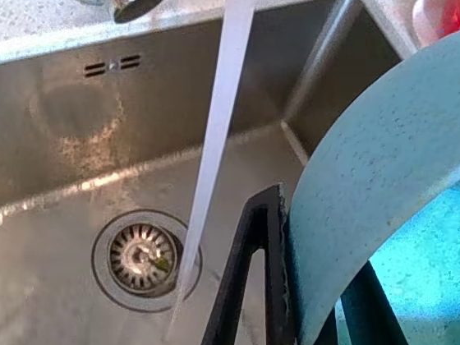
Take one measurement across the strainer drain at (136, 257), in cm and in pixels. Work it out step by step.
Actual size ≈ 10.5 cm
Edges: (127, 307), (145, 210)
Apparent size = √((145 - 127)² + (307 - 210)²) = 99 px
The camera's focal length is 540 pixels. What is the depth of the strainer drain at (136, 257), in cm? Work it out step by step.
Distance from the camera = focal length × actual size / apparent size = 540 × 10.5 / 99 = 57.3 cm
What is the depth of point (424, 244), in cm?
16.6
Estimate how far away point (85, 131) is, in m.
0.493
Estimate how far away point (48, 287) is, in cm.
51.4
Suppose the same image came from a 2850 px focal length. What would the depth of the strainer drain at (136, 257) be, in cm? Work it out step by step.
Distance from the camera = focal length × actual size / apparent size = 2850 × 10.5 / 99 = 302.3 cm
